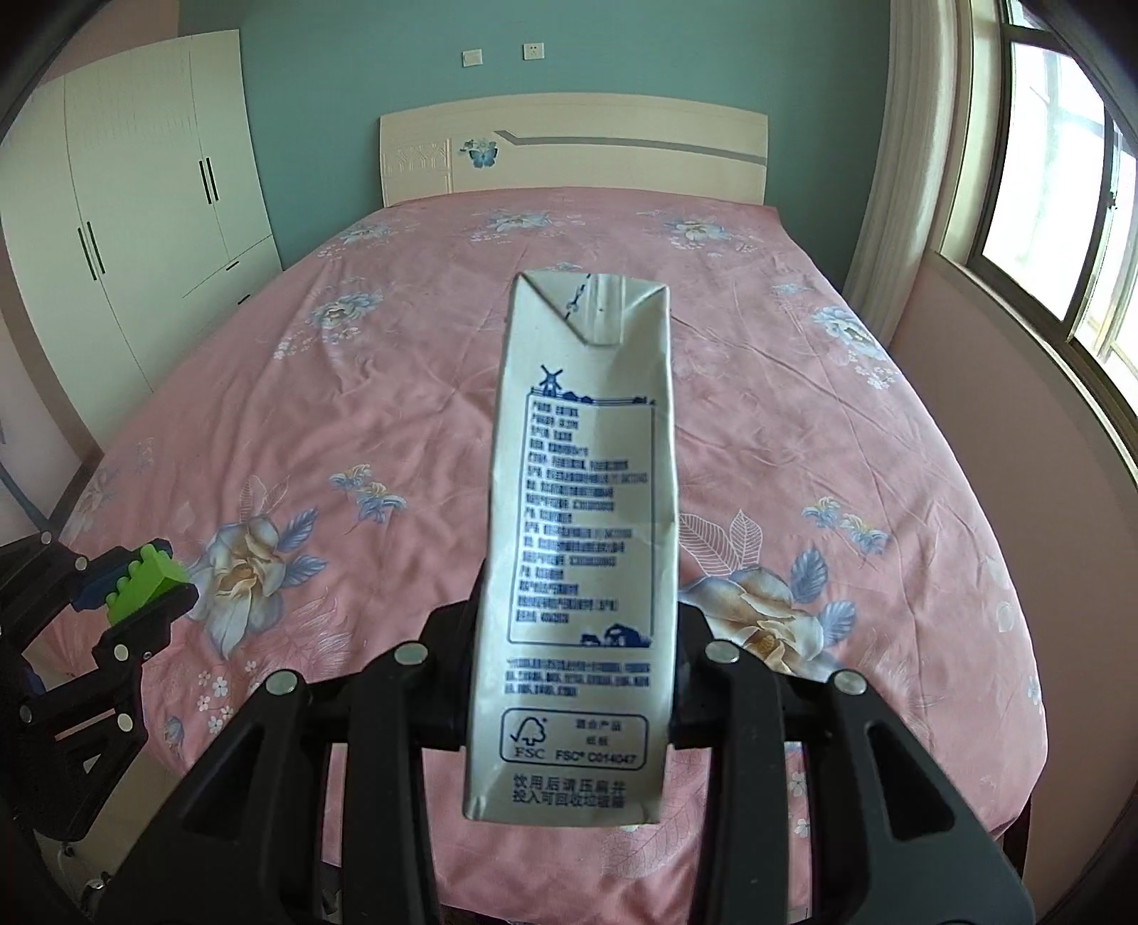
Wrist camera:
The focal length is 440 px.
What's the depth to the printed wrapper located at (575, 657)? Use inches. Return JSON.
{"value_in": 2.8}
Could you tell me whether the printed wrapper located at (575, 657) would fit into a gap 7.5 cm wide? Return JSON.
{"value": true}
